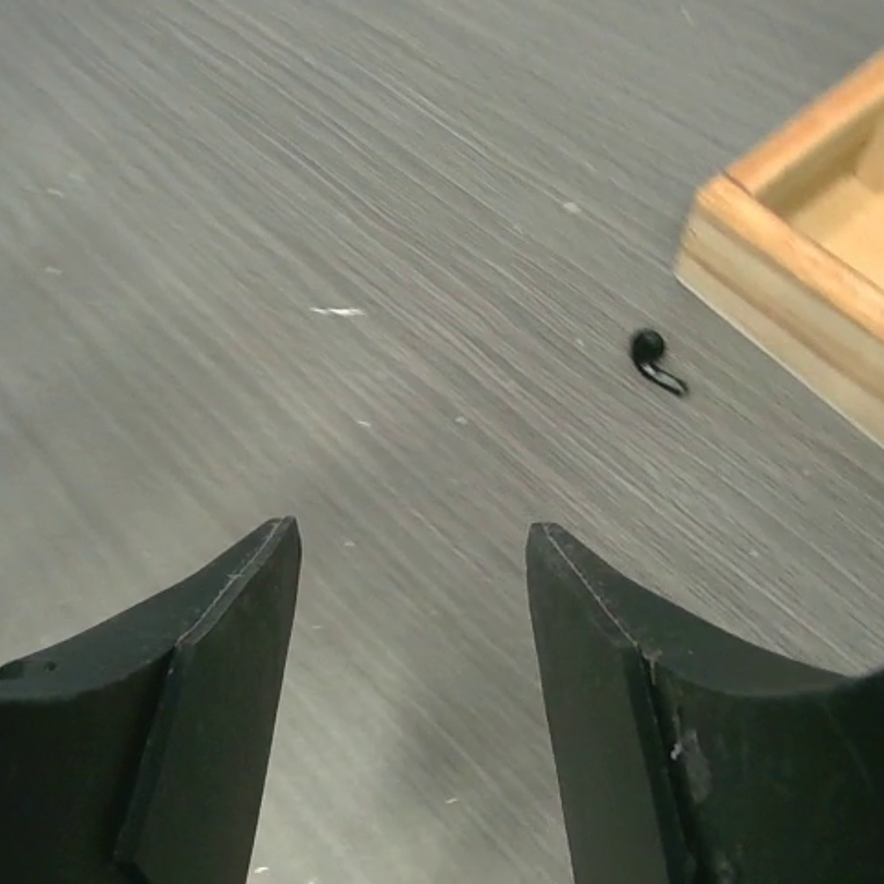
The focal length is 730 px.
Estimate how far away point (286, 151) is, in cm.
38.4
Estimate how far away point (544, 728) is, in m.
0.256
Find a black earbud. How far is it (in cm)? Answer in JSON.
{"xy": [649, 348], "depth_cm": 29.9}
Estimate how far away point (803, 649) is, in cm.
25.5
